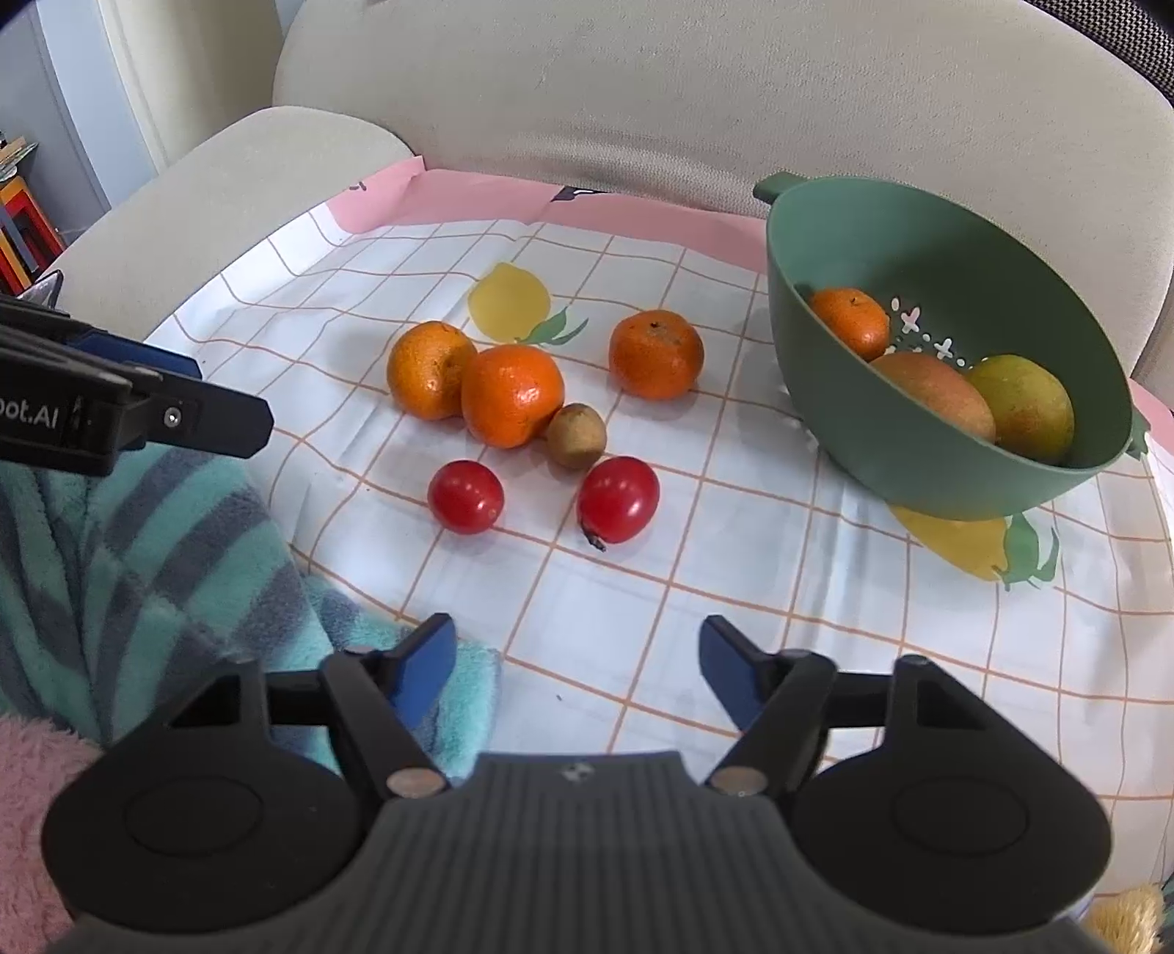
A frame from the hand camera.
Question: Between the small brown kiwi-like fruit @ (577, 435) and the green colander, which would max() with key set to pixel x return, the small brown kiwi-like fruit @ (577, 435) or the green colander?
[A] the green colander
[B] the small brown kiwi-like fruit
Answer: A

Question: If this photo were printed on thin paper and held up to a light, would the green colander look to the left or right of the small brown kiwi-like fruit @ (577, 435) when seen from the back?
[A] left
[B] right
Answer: A

